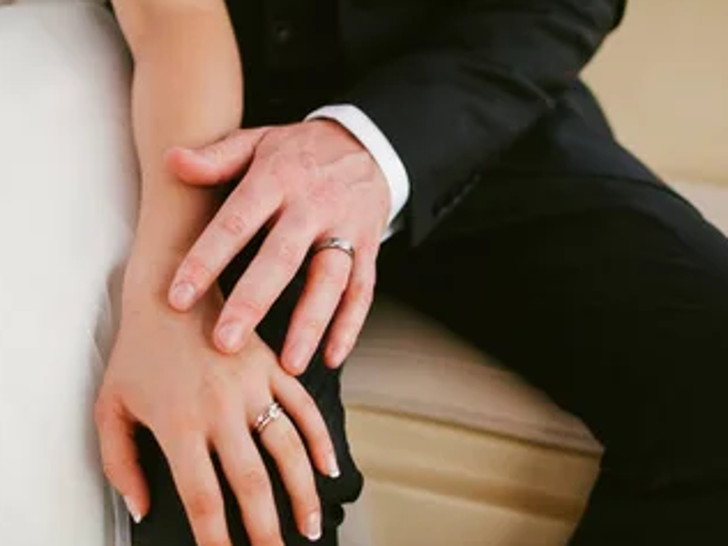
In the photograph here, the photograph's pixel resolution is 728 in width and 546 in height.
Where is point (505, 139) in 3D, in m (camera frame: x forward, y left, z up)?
(0.76, -0.11, 0.10)

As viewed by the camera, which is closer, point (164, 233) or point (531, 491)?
point (164, 233)

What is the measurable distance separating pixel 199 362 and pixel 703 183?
0.80 m

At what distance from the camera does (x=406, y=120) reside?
703 mm

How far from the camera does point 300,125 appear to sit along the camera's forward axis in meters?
0.68

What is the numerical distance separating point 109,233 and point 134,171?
67 mm

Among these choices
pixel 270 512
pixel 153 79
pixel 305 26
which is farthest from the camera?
pixel 305 26

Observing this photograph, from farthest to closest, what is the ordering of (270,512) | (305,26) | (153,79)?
(305,26) > (153,79) > (270,512)

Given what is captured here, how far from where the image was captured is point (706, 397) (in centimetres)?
70

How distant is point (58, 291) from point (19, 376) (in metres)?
0.06

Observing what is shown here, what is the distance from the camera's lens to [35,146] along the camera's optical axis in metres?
0.63

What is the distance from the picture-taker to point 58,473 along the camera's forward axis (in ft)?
1.83

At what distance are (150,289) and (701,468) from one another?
1.31ft

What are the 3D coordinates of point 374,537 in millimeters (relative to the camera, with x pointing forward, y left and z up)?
(819, -8, -220)

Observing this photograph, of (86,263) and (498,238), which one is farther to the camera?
(498,238)

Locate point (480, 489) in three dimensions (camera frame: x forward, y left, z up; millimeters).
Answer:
(790, -92, -172)

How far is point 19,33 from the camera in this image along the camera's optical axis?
2.29 ft

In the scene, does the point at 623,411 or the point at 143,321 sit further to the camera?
the point at 623,411

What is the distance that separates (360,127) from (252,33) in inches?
7.6

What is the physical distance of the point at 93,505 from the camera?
0.57 m

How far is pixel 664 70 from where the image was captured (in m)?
1.16

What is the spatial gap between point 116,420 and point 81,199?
0.16 metres

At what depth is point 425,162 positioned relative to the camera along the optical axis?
27.7 inches
